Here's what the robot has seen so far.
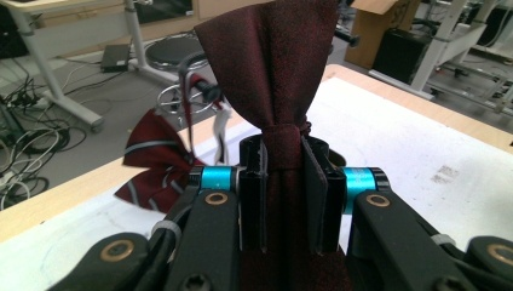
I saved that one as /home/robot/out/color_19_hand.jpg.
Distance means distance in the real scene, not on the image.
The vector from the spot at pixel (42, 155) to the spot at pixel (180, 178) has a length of 1.39 m.
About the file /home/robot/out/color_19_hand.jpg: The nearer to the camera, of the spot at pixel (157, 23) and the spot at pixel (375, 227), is the spot at pixel (375, 227).
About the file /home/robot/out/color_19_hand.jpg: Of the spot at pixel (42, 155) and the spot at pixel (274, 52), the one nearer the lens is the spot at pixel (274, 52).
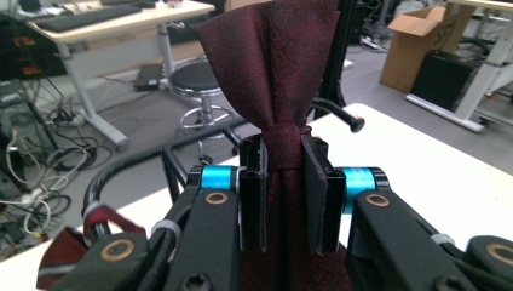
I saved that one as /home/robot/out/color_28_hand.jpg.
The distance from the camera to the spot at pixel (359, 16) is 2.89 m.
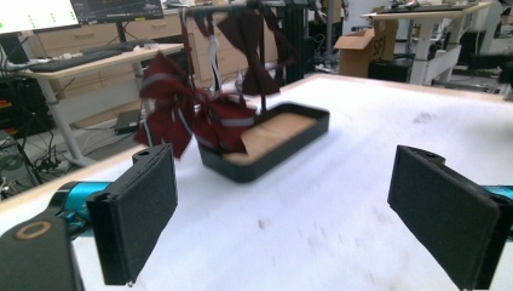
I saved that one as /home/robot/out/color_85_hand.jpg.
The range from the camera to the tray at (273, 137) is 0.40 m.
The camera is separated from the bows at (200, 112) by 0.31 m.
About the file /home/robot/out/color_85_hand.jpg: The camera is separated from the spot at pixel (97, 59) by 1.31 m.
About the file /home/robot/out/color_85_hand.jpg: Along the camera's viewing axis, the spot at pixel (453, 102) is 0.49 m out.
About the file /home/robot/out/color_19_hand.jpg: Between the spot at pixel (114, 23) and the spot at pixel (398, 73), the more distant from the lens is the spot at pixel (398, 73).
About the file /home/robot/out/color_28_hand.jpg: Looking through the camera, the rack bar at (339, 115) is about 0.21 m away.
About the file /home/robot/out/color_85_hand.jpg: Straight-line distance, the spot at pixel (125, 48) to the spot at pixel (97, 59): 0.26 m.
